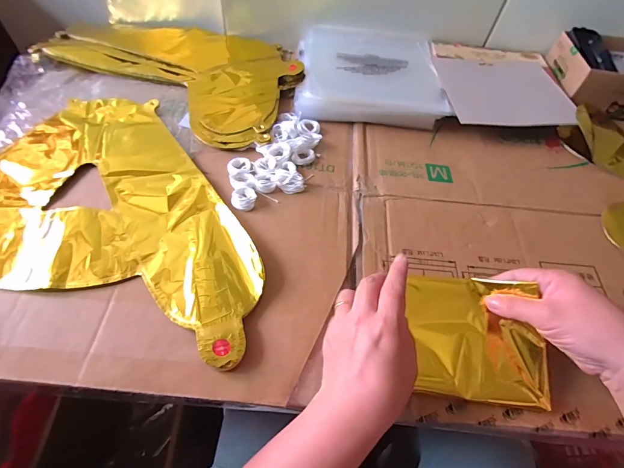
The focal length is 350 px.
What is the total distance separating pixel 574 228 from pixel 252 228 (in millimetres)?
389

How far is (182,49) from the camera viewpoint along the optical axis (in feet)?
2.012

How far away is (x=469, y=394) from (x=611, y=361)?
0.108 meters

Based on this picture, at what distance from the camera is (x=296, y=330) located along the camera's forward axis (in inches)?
13.17

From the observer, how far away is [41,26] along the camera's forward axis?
2.411 ft

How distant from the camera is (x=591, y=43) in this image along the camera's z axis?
579mm

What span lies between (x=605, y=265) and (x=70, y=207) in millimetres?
616

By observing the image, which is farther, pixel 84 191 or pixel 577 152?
pixel 577 152

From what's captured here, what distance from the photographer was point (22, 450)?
614mm

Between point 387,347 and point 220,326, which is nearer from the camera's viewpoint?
point 387,347

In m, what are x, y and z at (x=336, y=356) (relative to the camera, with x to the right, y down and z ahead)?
(0.020, 0.101, 0.286)

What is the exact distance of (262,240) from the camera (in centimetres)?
38.4

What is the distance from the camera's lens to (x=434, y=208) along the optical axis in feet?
1.410

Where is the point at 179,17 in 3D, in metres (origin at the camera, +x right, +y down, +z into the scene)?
(-0.252, -0.414, 0.666)

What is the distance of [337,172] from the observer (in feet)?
1.499

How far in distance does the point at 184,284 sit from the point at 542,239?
0.410 m

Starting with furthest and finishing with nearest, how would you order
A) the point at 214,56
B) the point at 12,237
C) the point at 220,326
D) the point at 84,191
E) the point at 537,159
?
the point at 214,56 → the point at 537,159 → the point at 84,191 → the point at 12,237 → the point at 220,326

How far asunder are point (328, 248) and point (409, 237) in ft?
0.315

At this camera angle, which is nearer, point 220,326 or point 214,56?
point 220,326

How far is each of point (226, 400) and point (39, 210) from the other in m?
0.304

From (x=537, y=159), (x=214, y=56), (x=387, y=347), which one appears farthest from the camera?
(x=214, y=56)

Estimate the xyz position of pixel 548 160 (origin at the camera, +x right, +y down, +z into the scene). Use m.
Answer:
(0.344, -0.106, 0.506)

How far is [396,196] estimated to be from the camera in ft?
1.430
